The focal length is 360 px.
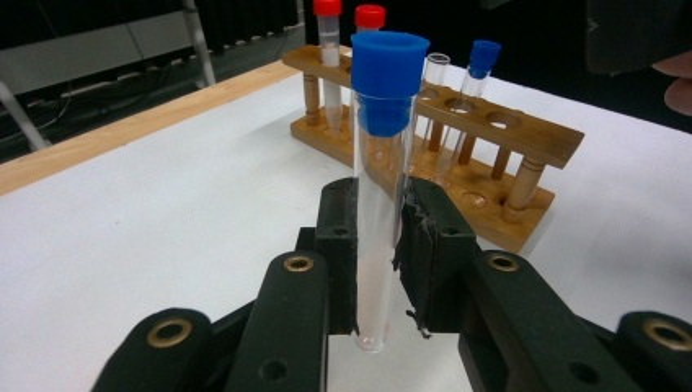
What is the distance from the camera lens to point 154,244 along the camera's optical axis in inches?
10.37

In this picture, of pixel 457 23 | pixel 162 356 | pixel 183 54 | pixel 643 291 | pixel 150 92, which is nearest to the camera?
pixel 162 356

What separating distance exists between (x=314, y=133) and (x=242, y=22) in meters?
2.23

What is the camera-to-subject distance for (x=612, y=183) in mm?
312

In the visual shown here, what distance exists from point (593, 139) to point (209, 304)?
39.1cm

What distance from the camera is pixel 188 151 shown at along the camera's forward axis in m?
0.35

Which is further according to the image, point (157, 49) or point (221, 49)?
point (221, 49)

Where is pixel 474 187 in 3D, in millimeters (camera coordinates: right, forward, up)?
(104, 287, 8)

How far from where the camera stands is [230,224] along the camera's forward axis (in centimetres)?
27.8

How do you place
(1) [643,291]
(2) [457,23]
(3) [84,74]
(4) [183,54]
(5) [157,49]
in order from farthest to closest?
(4) [183,54]
(5) [157,49]
(3) [84,74]
(2) [457,23]
(1) [643,291]

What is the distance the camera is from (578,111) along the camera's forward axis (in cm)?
40.6

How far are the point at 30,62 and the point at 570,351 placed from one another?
5.866ft

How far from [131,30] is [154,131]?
1.40 metres

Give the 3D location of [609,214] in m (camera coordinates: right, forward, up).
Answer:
(0.212, 0.283, -0.015)

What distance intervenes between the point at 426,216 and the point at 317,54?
26.7 cm

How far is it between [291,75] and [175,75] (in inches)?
69.20

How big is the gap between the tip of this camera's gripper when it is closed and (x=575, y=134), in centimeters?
17.3

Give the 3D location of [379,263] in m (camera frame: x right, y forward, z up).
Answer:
(0.009, 0.092, -0.017)

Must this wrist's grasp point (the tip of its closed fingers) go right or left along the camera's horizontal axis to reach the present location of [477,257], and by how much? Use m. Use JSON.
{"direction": "right", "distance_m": 0.018}

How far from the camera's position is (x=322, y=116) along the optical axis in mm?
371

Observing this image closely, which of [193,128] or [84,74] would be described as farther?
[84,74]

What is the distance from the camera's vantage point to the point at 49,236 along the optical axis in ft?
0.89

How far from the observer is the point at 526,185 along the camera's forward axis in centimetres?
23.3

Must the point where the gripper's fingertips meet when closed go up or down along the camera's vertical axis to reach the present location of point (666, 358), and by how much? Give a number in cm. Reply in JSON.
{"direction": "down", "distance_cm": 1.7}

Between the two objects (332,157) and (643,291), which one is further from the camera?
(332,157)

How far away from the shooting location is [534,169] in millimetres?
222

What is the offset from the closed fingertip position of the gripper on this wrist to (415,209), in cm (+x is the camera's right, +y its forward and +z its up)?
(0.7, -2.6, 0.4)
